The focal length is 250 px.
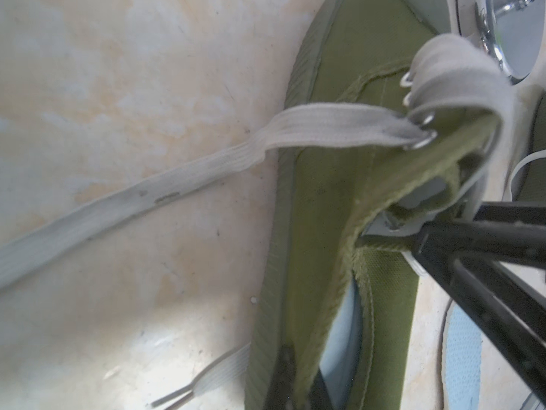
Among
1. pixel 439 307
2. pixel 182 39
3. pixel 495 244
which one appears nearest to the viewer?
pixel 495 244

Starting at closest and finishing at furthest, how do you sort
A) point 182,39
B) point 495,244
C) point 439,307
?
point 495,244 → point 182,39 → point 439,307

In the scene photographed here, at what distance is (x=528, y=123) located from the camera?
31.5 cm

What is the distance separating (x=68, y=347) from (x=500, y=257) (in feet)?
0.516

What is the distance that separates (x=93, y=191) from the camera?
9.7 centimetres

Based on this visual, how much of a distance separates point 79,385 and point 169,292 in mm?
42

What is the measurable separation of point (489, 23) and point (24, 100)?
0.312 metres

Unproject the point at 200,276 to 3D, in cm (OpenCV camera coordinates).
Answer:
(-3.3, 3.1, 11.8)

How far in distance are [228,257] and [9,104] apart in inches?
3.58

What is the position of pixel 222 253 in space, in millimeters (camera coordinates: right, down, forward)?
(-24, 22, 123)

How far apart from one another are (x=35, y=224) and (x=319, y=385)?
0.343 ft

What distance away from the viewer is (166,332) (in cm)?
11.2

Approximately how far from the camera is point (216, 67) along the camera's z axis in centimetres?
11.6

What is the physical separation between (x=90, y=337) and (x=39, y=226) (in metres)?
0.042

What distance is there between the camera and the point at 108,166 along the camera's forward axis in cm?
9.9

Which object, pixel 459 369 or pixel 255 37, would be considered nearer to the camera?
pixel 255 37

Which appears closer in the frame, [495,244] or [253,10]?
[495,244]

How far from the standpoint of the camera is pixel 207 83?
11.5 centimetres

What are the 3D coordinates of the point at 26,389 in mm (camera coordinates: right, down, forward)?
(-85, 59, 91)

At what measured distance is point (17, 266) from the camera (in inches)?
3.48

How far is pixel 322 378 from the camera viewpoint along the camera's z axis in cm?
7.4

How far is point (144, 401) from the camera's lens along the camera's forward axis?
0.109m

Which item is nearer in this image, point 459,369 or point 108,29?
point 108,29
